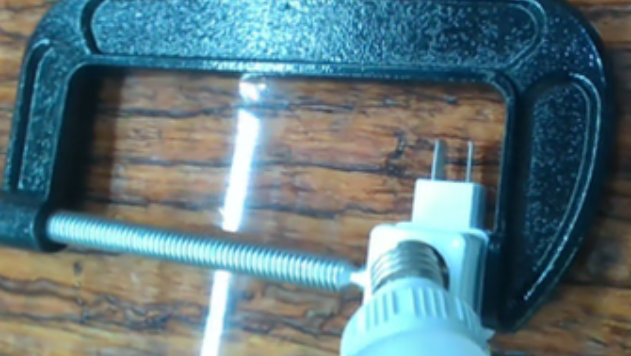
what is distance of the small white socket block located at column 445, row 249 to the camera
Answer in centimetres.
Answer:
30.7 cm.
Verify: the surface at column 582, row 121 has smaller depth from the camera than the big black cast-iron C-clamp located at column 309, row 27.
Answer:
Yes.
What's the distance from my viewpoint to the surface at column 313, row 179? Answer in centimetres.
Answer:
38.6 cm.
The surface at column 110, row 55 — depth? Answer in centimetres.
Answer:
42.3 cm.
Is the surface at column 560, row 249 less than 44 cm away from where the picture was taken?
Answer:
Yes.
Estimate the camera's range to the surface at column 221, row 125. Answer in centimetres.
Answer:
41.0 cm.
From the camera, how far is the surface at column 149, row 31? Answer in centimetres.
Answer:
41.6 cm.
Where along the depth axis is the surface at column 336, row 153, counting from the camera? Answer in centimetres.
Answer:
38.1 cm.
